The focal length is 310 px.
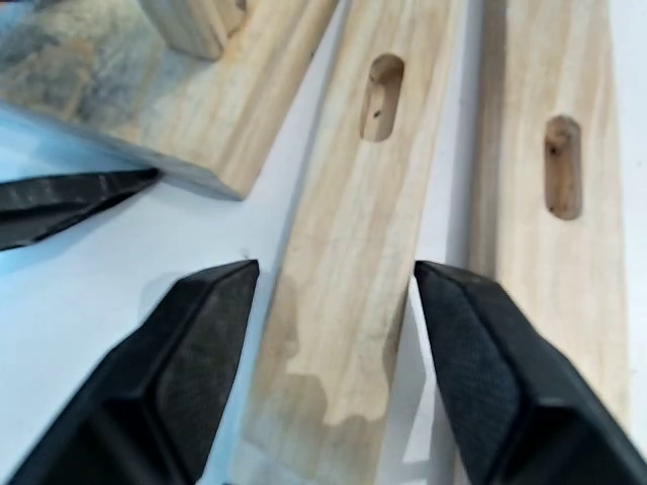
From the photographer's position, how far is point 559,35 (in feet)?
0.370

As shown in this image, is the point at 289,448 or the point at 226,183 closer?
the point at 289,448

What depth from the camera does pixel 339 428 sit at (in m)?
0.085

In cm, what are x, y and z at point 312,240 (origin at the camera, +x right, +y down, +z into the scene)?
(-0.5, -0.6, 10.1)

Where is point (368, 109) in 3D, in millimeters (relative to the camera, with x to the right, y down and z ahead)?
(16, -56, 115)

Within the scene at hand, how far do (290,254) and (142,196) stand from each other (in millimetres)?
72

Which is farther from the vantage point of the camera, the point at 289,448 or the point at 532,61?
the point at 532,61

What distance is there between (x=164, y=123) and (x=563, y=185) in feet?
0.451

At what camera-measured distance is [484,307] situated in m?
0.065

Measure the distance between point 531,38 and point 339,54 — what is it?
0.071m

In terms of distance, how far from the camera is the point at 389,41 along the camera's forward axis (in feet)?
0.378

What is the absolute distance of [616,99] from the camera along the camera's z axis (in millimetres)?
106

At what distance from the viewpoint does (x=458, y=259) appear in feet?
0.386

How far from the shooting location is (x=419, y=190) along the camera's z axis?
10.0 cm

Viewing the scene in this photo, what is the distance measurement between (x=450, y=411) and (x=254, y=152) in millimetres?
107

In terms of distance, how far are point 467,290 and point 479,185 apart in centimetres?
6.2

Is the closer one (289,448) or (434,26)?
(289,448)

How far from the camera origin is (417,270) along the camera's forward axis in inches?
3.91

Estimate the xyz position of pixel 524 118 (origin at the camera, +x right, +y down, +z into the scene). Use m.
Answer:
(0.068, -0.048, 0.107)

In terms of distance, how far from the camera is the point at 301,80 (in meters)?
0.133

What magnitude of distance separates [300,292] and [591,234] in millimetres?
93
